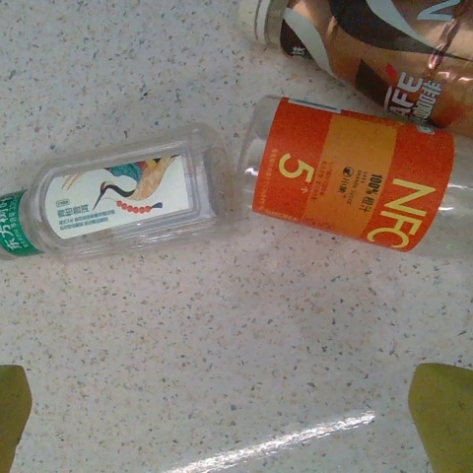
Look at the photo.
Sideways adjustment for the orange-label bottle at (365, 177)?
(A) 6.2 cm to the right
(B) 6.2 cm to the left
A
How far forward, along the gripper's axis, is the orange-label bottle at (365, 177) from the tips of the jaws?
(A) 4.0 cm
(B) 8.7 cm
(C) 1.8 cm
B
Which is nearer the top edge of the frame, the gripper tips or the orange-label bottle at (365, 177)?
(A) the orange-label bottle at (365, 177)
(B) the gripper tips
A
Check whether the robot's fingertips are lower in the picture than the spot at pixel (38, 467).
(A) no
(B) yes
A
